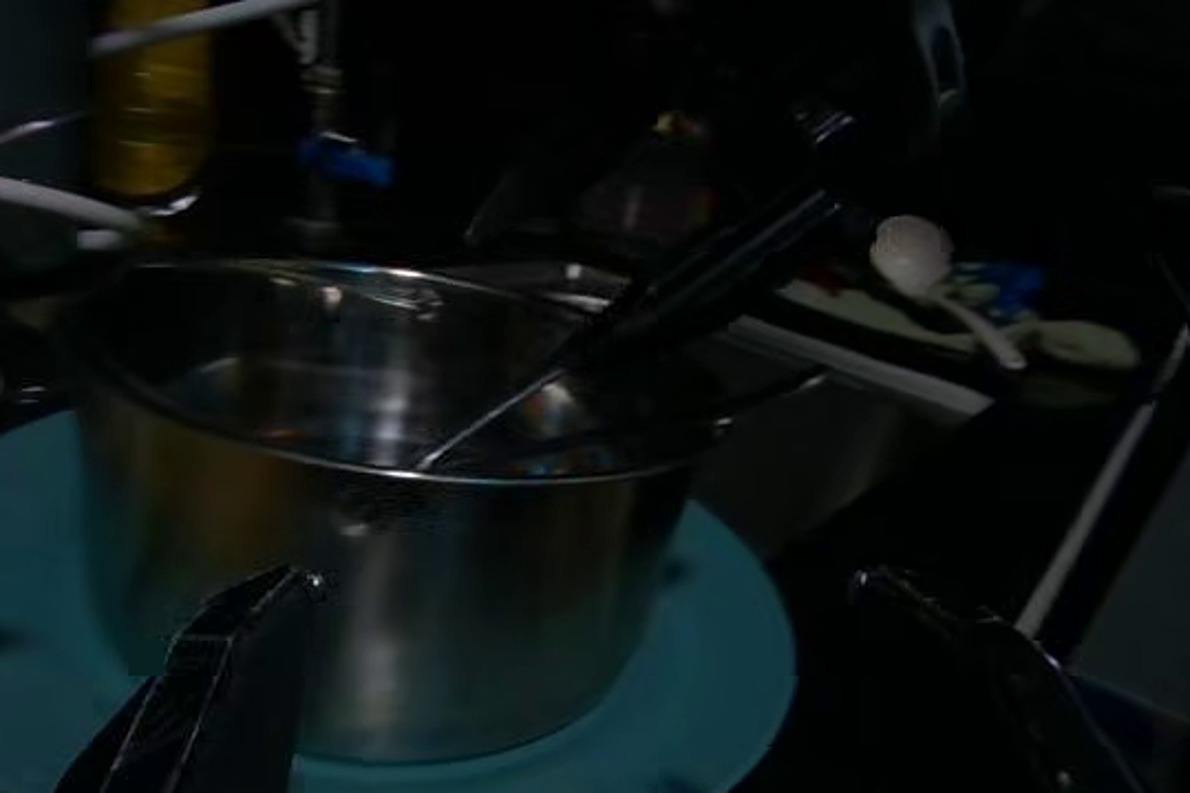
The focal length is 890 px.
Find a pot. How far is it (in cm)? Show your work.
Position in the image: (524, 632)
Edge pixels: (87, 481), (664, 549)
Size in pixels = √((664 − 87)² + (549 − 481)²) = 581 px
Physical size ≈ 12.3 cm
Distance from the camera = focal length × physical size / size in pixels = 890 × 12.3 / 581 = 18.8 cm
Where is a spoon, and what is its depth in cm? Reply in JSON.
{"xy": [910, 255], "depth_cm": 79.7}
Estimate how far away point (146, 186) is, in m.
0.56
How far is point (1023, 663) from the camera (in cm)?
8.1
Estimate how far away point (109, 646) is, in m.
0.19
